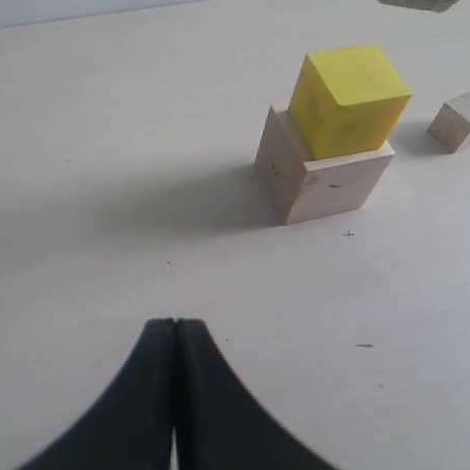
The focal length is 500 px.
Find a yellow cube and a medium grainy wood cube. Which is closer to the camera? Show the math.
Yellow cube: at (351, 96), depth ~ 36.7 cm
Medium grainy wood cube: at (465, 117), depth ~ 50.5 cm
Compare the depths: 36.7 < 50.5
Closer to the camera: yellow cube
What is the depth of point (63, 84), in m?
0.565
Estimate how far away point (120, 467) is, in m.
0.062
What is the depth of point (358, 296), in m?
0.431
